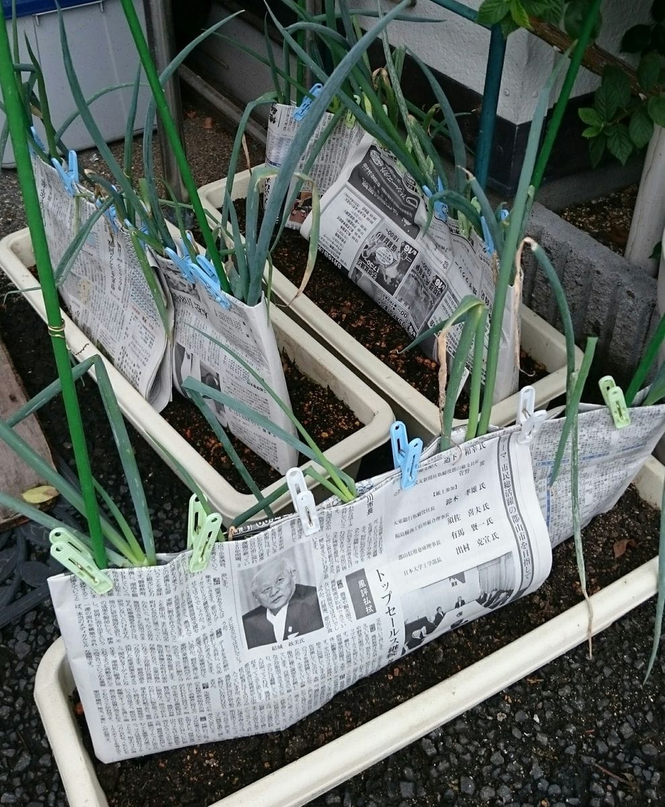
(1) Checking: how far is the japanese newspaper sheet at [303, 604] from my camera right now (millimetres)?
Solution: Somewhere near 1007 mm.
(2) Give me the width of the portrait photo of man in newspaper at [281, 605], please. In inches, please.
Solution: I'd put it at 2.3 in.
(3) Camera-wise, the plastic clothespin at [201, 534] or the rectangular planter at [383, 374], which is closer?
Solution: the plastic clothespin
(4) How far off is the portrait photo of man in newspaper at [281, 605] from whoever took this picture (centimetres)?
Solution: 100.0 cm.
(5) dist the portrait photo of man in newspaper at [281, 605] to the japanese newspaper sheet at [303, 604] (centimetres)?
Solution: I'd say 2.1 cm.
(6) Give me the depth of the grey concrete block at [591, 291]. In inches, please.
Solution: Estimated at 53.7 in.
